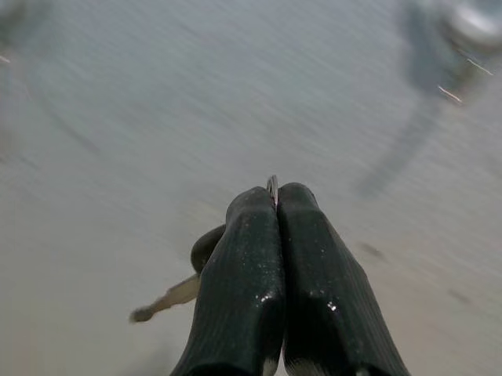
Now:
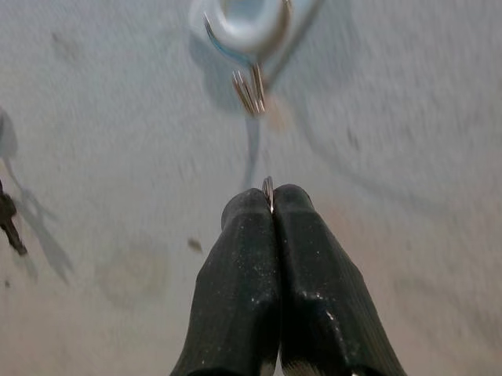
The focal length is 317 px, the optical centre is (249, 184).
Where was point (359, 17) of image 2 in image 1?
[175, 89]
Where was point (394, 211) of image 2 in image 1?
[175, 186]
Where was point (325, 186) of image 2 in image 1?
[146, 165]
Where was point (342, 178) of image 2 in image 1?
[155, 163]
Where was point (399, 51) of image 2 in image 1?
[188, 112]
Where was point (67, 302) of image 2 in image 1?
out of view
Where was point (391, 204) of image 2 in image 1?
[174, 183]
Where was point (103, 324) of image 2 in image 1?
out of view
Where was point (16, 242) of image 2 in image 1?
out of view
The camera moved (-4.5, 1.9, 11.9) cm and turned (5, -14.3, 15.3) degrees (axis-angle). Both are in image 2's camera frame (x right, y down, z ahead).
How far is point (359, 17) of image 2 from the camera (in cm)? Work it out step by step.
Match in image 1: (175, 89)
Lens distortion: small
Corrected for the turn = (175, 89) rotated by (-5, 14.3, -15.3) degrees = (238, 132)
Disparity in x = 238 − 359 = -121 px
Pixels from centre = 238 − 249 = -11 px
Depth = (focal length × move right − pixels from centre × move ahead) / disparity = (317 × (-4.5) − (-11) × 11.9) / (-121) = (-1426.5 − (-130.9)) / (-121) = -1295.6 / (-121) = 10.7 cm
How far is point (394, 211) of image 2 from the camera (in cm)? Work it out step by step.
Match in image 1: (175, 186)
Lens distortion: small
Corrected for the turn = (175, 186) rotated by (-5, 14.3, -15.3) degrees = (261, 222)
Disparity in x = 261 − 394 = -133 px
Pixels from centre = 261 − 249 = 12 px
Depth = (focal length × move right − pixels from centre × move ahead) / disparity = (317 × (-4.5) − 12 × 11.9) / (-133) = (-1426.5 − 142.8) / (-133) = -1569.3 / (-133) = 11.8 cm
